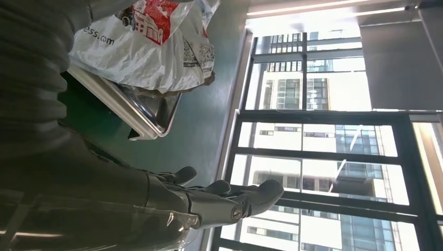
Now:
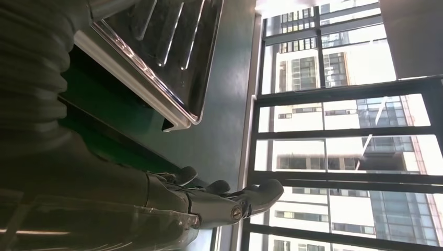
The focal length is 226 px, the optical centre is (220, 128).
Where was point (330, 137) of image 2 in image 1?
[307, 158]
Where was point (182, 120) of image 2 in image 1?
[148, 131]
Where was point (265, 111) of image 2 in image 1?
[247, 126]
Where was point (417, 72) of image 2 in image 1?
[390, 106]
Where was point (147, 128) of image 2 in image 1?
[114, 135]
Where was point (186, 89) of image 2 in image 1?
[156, 102]
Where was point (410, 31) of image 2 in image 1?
[386, 67]
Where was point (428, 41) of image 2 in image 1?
[400, 78]
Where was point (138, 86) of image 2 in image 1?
[103, 94]
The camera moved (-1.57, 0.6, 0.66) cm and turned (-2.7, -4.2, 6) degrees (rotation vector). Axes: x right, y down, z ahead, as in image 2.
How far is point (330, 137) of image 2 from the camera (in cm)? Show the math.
Match in image 1: (307, 158)
Lens distortion: small
Corrected for the turn = (307, 158) rotated by (2.7, 4.2, -6) degrees = (328, 138)
Shift in x = 328 − 330 = -2 px, too small to triangulate
Depth by eye ≈ 237.3 cm
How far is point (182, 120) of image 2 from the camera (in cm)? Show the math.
Match in image 1: (148, 131)
Lens distortion: small
Corrected for the turn = (148, 131) rotated by (2.7, 4.2, -6) degrees = (166, 127)
Shift in x = 166 − 182 = -16 px
Pixels from centre = 166 − 220 = -54 px
Depth = (focal length × move right − pixels from centre × move ahead) / shift = (226 × (-1.57) − (-54) × 0.66) / (-16) = (-354.82 − (-35.64)) / (-16) = -319.18 / (-16) = 19.9 cm
